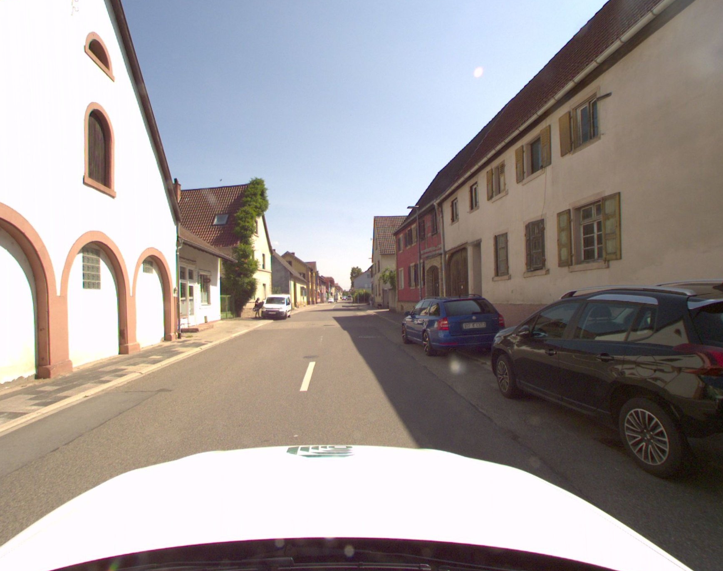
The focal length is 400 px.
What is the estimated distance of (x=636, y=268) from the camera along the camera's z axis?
28.5 ft

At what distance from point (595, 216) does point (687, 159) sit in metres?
2.49

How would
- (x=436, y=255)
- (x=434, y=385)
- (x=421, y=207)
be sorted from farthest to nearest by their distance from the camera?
(x=421, y=207)
(x=436, y=255)
(x=434, y=385)

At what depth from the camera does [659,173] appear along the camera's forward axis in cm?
817

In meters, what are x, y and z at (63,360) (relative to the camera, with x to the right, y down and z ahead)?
(-6.31, 1.56, 7.75)

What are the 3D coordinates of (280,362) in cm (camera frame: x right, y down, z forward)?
(-195, 178, 919)

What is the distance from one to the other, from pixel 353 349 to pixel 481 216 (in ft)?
26.8

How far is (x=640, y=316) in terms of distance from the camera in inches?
155

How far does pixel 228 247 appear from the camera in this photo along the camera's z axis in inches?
1153

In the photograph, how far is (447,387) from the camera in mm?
6648

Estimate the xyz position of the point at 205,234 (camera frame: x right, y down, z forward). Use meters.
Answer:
(-12.18, -3.89, 29.91)

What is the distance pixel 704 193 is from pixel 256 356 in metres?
9.32

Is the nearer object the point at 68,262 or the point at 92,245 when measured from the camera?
the point at 68,262

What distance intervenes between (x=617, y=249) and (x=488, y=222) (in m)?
6.61

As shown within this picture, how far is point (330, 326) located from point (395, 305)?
15.8m

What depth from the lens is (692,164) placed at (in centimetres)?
754

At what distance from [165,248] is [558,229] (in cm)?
1233

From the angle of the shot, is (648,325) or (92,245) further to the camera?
(92,245)

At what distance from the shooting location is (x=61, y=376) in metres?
7.50

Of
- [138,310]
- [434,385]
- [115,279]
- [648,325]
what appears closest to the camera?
[648,325]

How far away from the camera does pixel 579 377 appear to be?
4.45 m

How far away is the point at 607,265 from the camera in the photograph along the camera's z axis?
9.44m

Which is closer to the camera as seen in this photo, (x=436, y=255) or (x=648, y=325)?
(x=648, y=325)
